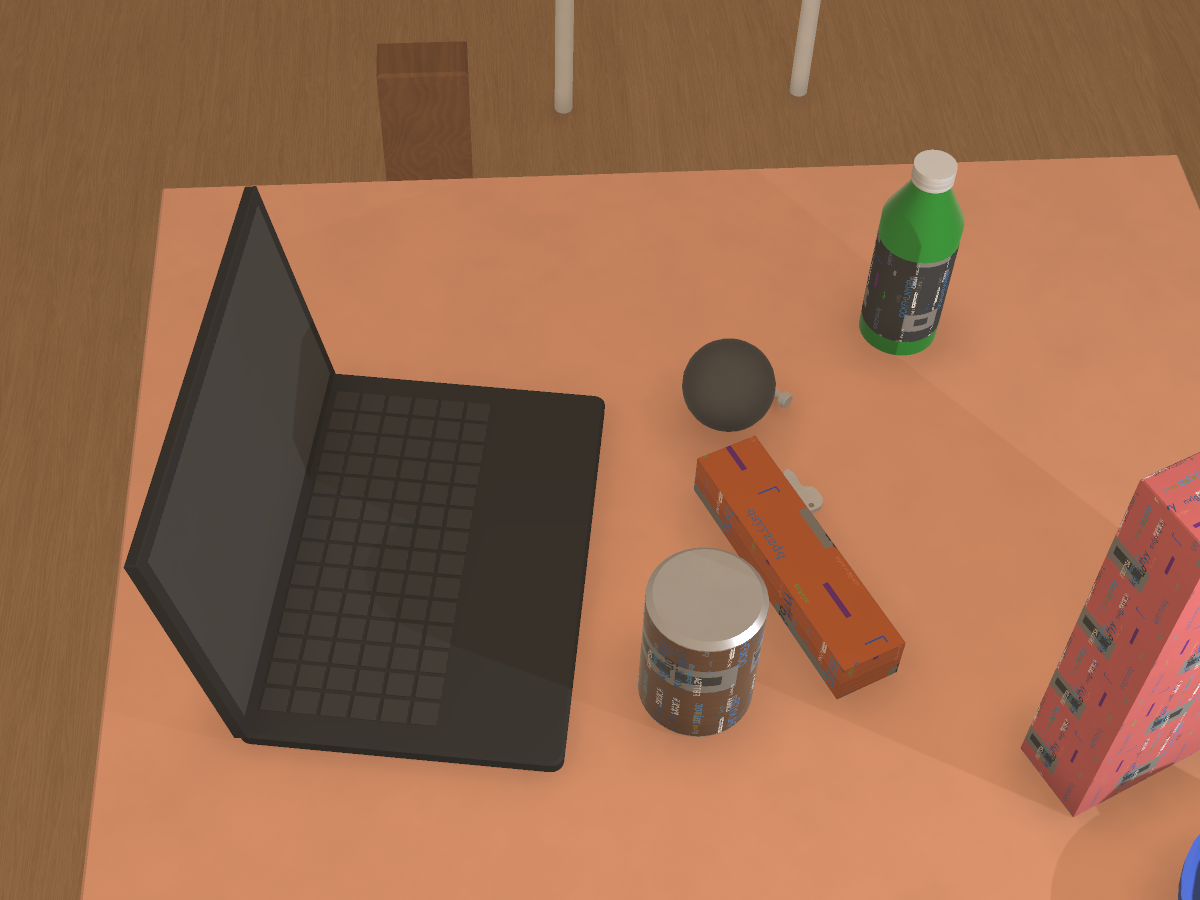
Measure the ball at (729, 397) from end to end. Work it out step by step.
Actual size ≈ 6.5 cm
Opposite edges: (729, 338), (729, 431)
Apparent size = 431 − 338 = 93 px
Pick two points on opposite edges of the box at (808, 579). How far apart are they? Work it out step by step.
Actual size ≈ 19.2 cm
Opposite edges: (720, 450), (877, 680)
Apparent size = √((877 − 720)² + (680 − 450)²) = 278 px
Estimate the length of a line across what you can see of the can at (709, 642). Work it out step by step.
Actual size ≈ 7.0 cm
Opposite edges: (642, 637), (760, 647)
Apparent size = √((760 − 642)² + (647 − 637)²) = 118 px
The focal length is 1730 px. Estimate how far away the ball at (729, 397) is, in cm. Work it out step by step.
Distance = focal length × actual size ÷ apparent size = 1730 × 6.5 ÷ 93 = 120.9 cm
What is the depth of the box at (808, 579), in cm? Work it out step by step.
Distance = focal length × actual size ÷ apparent size = 1730 × 19.2 ÷ 278 = 119.5 cm
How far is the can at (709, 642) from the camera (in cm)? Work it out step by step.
Distance = focal length × actual size ÷ apparent size = 1730 × 7.0 ÷ 118 = 102.6 cm
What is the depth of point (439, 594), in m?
1.139
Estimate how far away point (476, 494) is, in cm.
119.2
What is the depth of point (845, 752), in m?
1.088
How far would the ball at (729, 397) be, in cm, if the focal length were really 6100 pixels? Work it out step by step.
Distance = focal length × actual size ÷ apparent size = 6100 × 6.5 ÷ 93 = 426.3 cm
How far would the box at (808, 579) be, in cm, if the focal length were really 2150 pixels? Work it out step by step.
Distance = focal length × actual size ÷ apparent size = 2150 × 19.2 ÷ 278 = 148.5 cm
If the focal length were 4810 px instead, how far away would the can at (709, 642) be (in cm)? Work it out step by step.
Distance = focal length × actual size ÷ apparent size = 4810 × 7.0 ÷ 118 = 285.3 cm
